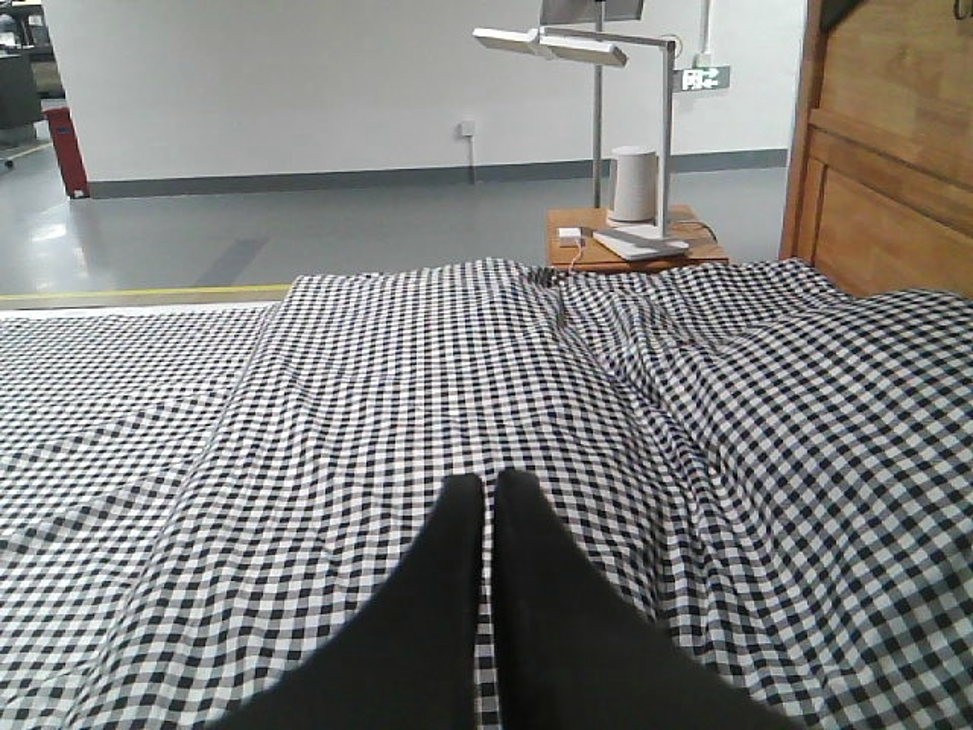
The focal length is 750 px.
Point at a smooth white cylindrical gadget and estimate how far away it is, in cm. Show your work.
Position in the image: (636, 163)
Edge pixels: (631, 221), (635, 147)
Size in pixels = √((635 - 631)² + (221 - 147)²) = 74 px
Physical size ≈ 18.2 cm
Depth = focal length × physical size / size in pixels = 750 × 18.2 / 74 = 184.5 cm
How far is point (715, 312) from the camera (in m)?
1.287
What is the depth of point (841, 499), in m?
0.679
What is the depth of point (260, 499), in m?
0.783
